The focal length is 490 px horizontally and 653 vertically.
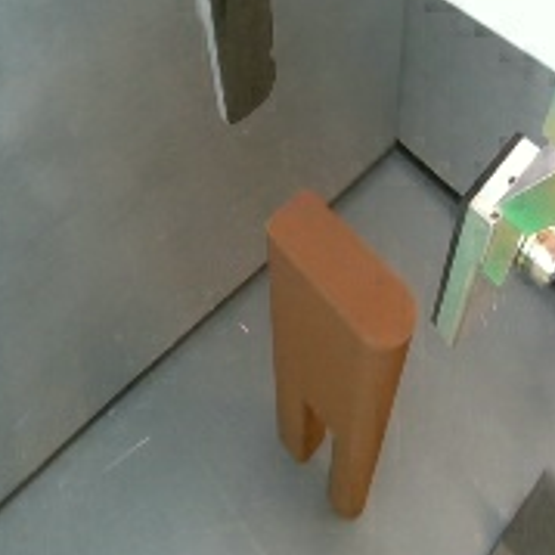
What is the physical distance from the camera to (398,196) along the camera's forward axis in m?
0.397

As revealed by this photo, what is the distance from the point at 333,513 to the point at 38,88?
0.825 feet

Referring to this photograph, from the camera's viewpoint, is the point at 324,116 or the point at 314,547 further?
the point at 324,116

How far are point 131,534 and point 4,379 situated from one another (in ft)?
0.323

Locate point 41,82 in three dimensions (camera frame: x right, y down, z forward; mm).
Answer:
(-134, -84, 288)

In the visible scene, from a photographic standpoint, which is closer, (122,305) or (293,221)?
(293,221)

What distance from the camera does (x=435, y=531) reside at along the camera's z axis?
10.85 inches

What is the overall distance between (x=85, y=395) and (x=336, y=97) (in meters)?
0.242

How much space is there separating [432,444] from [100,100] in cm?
26.1

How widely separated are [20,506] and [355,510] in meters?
0.196

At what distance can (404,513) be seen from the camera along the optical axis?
0.923 ft

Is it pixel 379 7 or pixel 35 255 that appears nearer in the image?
pixel 35 255

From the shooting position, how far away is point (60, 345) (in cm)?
29.9

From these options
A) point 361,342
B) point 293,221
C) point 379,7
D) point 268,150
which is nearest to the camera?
point 361,342

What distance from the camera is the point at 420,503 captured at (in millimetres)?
283

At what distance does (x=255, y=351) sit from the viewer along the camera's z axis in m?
0.335

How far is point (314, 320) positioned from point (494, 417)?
184 mm

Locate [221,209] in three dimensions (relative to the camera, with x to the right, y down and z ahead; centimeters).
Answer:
(-3.8, -3.6, 34.2)

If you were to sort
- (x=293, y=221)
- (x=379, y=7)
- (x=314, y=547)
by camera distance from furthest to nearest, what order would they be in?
(x=379, y=7) > (x=314, y=547) > (x=293, y=221)

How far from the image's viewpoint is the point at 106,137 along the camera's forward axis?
30.5 centimetres

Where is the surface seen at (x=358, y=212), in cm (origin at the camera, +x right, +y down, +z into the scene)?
(6.6, -4.0, 39.0)

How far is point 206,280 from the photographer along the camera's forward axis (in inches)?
13.33

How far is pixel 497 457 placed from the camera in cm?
29.3
